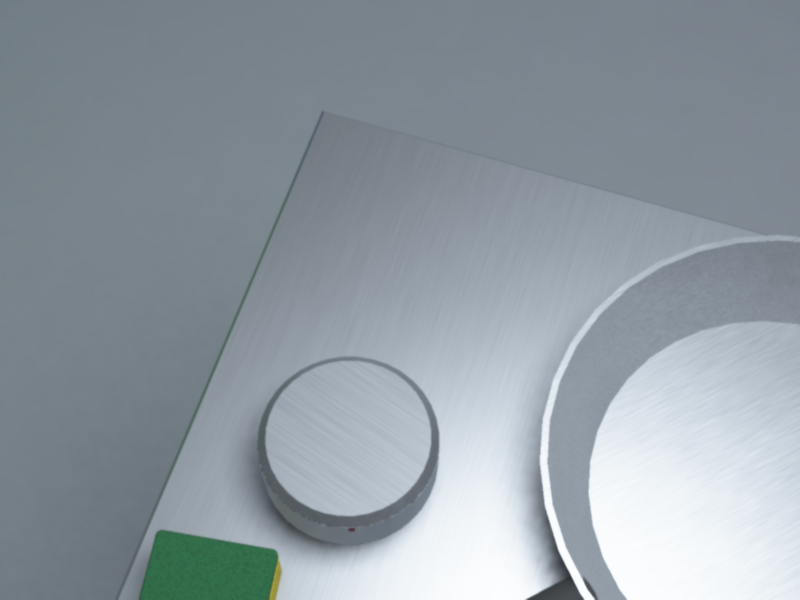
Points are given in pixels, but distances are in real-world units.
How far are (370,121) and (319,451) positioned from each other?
899mm

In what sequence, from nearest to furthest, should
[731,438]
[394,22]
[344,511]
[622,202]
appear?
[344,511], [731,438], [622,202], [394,22]

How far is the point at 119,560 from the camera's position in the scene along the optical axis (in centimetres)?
130.8

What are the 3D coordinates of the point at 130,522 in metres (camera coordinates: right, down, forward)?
(-0.249, 0.205, 1.324)

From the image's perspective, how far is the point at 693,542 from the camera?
67.5 centimetres

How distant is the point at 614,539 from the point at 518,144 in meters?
0.880

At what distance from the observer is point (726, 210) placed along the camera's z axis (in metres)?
1.475

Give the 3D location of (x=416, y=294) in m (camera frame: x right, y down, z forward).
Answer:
(0.008, -0.003, 0.738)

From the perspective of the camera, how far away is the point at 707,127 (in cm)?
152.1

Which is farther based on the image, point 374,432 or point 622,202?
point 622,202

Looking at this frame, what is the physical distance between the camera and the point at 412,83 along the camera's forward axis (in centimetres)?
154.5

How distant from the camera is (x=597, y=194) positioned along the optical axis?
76.6 cm

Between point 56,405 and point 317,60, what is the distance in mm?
470

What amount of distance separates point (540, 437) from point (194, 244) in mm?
811

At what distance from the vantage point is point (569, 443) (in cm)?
67.5

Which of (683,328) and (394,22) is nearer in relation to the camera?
(683,328)

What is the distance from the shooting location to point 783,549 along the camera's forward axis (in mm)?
674
